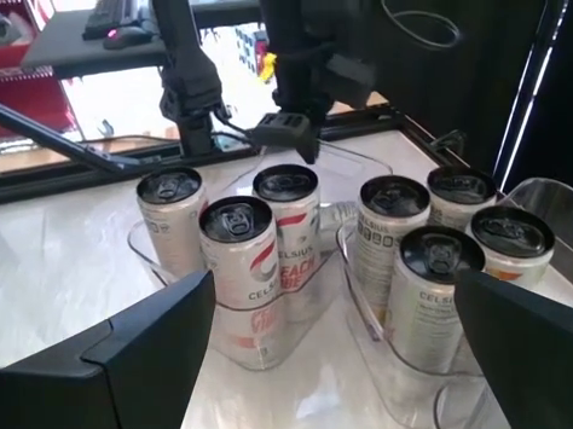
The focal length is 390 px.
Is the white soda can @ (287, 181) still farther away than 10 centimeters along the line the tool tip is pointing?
yep
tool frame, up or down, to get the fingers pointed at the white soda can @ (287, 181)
down
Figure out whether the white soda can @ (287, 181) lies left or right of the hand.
left
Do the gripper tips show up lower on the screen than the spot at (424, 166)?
yep
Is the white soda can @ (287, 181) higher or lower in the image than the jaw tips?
higher
